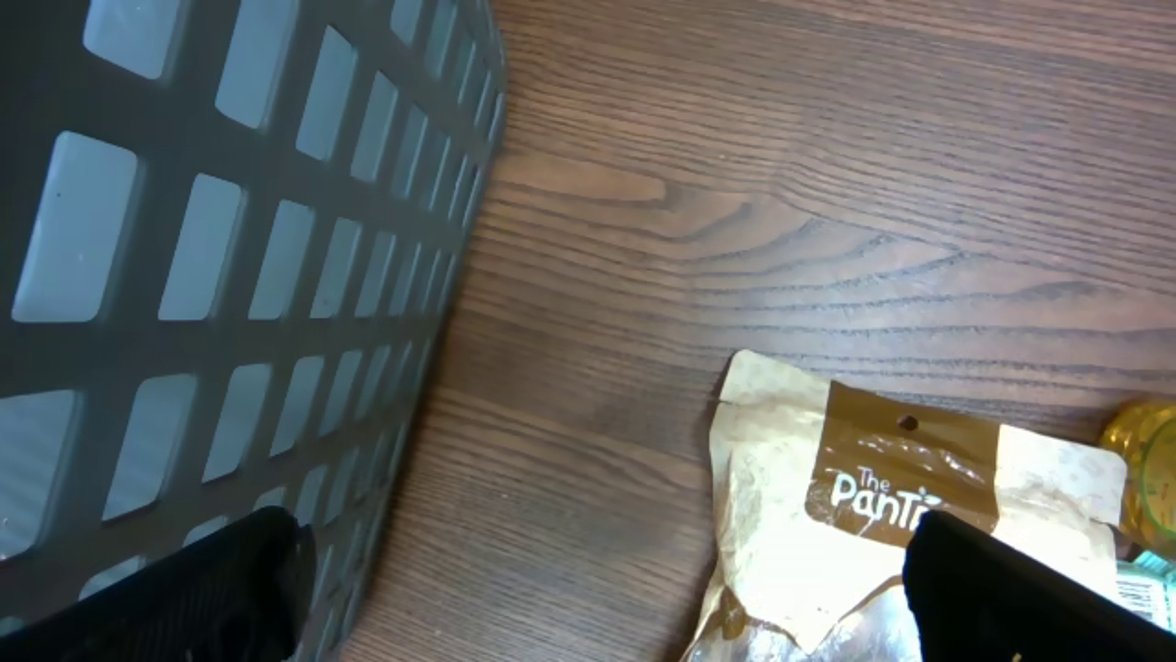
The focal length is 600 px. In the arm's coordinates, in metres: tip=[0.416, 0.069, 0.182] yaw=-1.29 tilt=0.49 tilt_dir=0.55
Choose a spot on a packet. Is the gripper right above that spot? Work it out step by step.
Packet: at (838, 460)
Going straight down, the gripper lands at: (644, 412)
Gap right in the picture ≈ 0.080 m
Gap up in the picture ≈ -0.015 m
Picture right, in the arm's axes = (cos(yaw), sin(yaw)) = (cos(-1.29), sin(-1.29)) = (0.277, -0.961)
Picture up, in the arm's axes = (-sin(yaw), cos(yaw)) = (0.961, 0.277)
Move = gap right × picture right + gap up × picture up = 0.080 × (0.277, -0.961) + (-0.015) × (0.961, 0.277) = (0.008, -0.081) m
Goal = tip + move = (0.416, 0.069) + (0.008, -0.081) = (0.424, -0.012) m
Distance to move = √(0.008² + (-0.081)²) = 0.081 m
Lined up (within 0.02 m)? 0.081 ≥ 0.02, so no
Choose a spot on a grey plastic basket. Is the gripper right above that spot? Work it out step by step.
Grey plastic basket: at (250, 140)
Going straight down, the gripper lands at: (644, 412)
Gap right in the picture ≈ -0.073 m
Gap up in the picture ≈ 0.073 m
Picture right, in the arm's axes = (cos(yaw), sin(yaw)) = (cos(-1.29), sin(-1.29)) = (0.277, -0.961)
Picture up, in the arm's axes = (-sin(yaw), cos(yaw)) = (0.961, 0.277)
Move = gap right × picture right + gap up × picture up = -0.073 × (0.277, -0.961) + 0.073 × (0.961, 0.277) = (0.050, 0.090) m
Goal = tip + move = (0.416, 0.069) + (0.050, 0.090) = (0.466, 0.159) m
Distance to move = √(0.050² + 0.090²) = 0.103 m
Lined up (within 0.02 m)? 0.103 ≥ 0.02, so no
